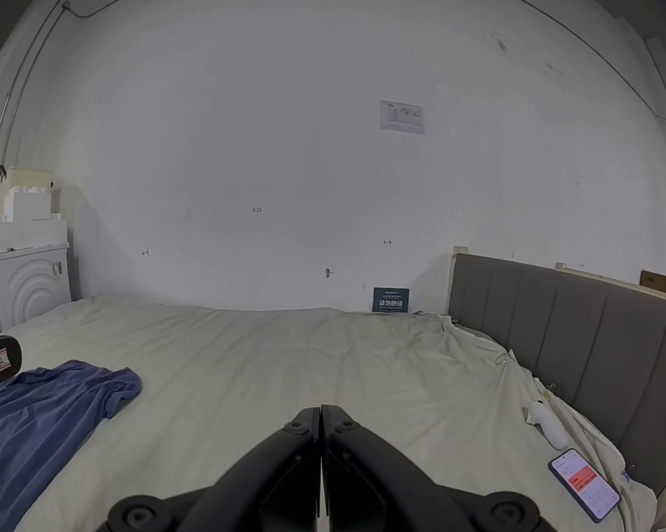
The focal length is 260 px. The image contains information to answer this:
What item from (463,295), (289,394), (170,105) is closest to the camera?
(289,394)

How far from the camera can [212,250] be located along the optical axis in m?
1.167

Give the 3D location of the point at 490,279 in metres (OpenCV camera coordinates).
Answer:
(0.549, 0.032, 0.803)

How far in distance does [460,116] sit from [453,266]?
0.798m

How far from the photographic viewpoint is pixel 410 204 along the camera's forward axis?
1.179 m

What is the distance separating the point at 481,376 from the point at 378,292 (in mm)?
700

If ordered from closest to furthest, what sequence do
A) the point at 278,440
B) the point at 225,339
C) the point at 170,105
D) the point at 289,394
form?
the point at 278,440 < the point at 289,394 < the point at 225,339 < the point at 170,105

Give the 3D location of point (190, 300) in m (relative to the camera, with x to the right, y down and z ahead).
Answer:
(-0.721, 0.161, 1.185)

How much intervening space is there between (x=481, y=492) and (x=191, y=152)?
61.41 inches

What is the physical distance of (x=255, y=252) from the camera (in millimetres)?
1177

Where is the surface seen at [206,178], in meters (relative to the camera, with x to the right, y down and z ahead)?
(-0.607, -0.441, 1.130)

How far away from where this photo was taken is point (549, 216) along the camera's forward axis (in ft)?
3.916

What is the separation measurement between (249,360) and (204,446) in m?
0.319

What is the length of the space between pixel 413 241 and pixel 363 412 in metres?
0.904

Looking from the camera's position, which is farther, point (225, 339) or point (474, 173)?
point (474, 173)

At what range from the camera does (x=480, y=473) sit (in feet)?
0.896

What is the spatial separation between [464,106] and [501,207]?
574 mm

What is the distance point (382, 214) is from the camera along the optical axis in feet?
3.870

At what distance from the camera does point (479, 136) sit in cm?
114.3

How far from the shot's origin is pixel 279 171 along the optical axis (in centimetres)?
114.3

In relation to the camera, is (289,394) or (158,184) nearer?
(289,394)

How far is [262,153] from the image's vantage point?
1.130 m

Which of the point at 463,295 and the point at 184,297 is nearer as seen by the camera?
the point at 463,295
